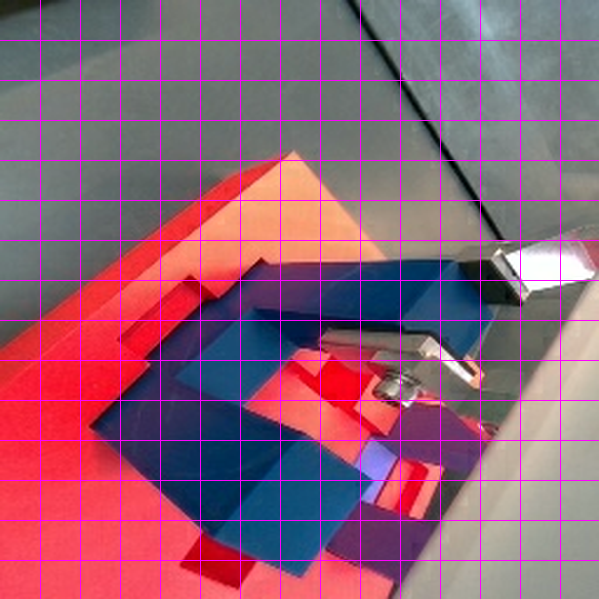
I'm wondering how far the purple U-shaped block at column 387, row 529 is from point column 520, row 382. Roughly 239 mm
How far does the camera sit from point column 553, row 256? Roughly 125 mm
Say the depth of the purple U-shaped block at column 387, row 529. Roughly 203 mm
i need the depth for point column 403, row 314 Roughly 123 mm
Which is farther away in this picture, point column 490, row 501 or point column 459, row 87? Point column 459, row 87
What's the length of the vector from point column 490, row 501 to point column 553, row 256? Roughly 89 mm
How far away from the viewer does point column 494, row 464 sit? Roughly 67 mm
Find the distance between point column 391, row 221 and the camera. Roughly 358 mm
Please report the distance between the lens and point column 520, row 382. Roughly 392 mm
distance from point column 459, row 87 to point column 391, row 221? Roughly 162 mm
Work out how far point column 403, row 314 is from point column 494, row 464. Roughly 61 mm
